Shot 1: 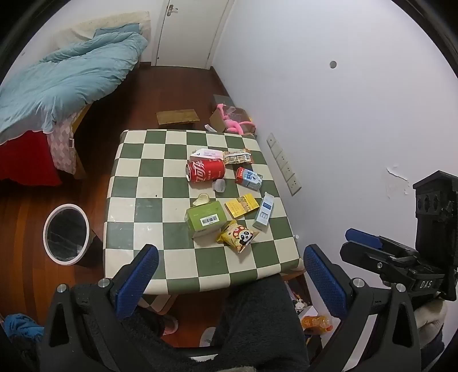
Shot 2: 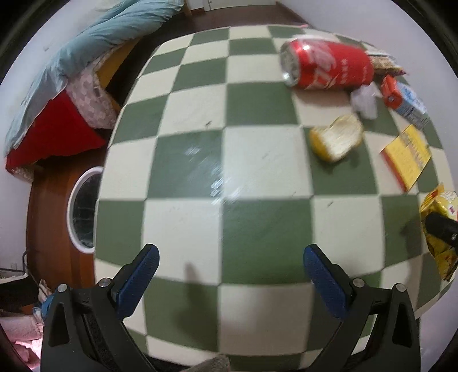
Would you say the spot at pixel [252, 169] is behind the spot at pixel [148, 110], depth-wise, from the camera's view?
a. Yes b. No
b. No
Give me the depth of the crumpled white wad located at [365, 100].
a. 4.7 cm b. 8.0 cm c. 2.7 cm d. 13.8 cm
d. 13.8 cm
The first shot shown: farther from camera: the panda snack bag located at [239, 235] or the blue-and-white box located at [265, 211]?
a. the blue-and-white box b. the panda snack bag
a. the blue-and-white box
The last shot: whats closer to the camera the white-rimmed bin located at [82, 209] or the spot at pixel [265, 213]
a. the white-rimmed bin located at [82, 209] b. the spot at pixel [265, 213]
b. the spot at pixel [265, 213]
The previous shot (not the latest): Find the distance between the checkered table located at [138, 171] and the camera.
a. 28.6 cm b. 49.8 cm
b. 49.8 cm
